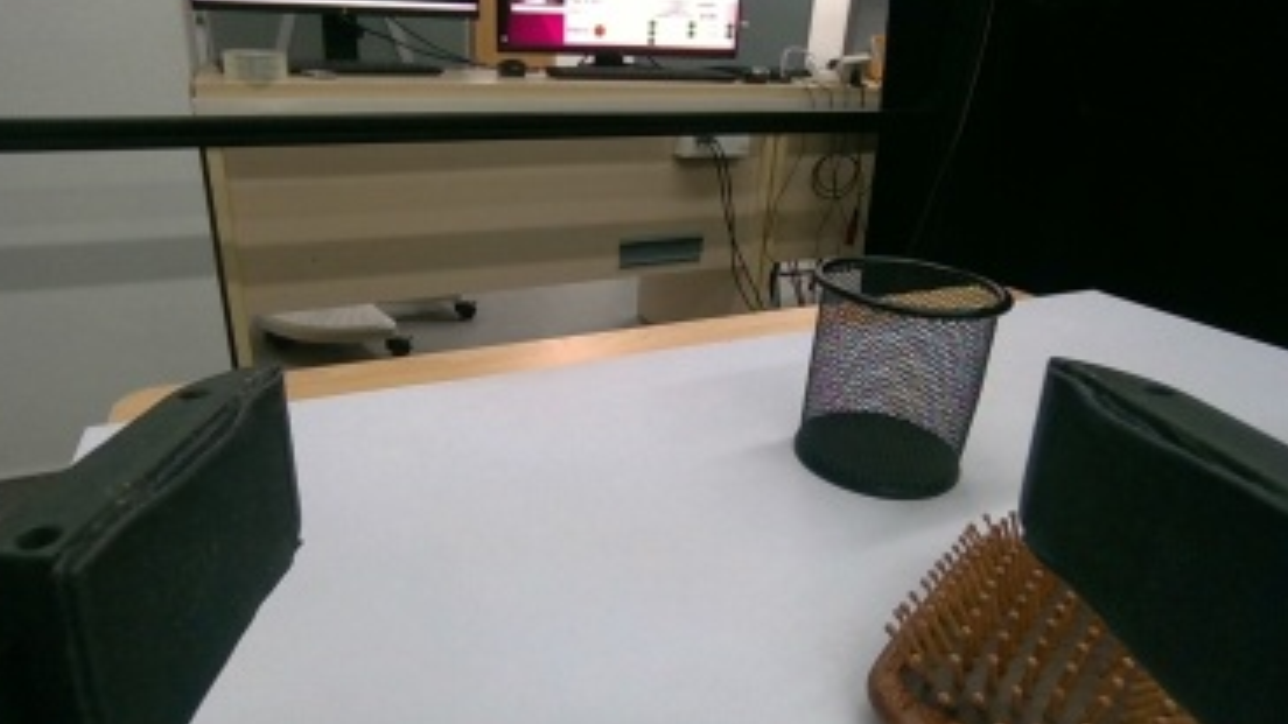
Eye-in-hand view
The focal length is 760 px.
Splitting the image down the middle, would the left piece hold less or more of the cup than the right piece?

Less.

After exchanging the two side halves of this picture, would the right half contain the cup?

No.

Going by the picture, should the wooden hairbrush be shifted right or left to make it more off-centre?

Right.

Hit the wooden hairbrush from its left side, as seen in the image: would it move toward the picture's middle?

No.

